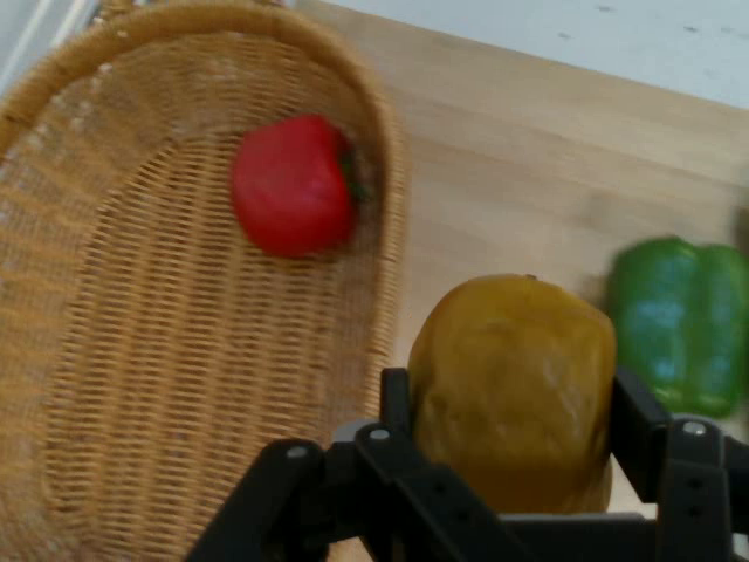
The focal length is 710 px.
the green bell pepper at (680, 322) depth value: 300 millimeters
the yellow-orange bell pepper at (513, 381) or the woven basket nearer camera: the yellow-orange bell pepper
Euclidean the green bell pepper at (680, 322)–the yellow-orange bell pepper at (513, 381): 174 millimeters
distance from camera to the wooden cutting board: 400 millimeters
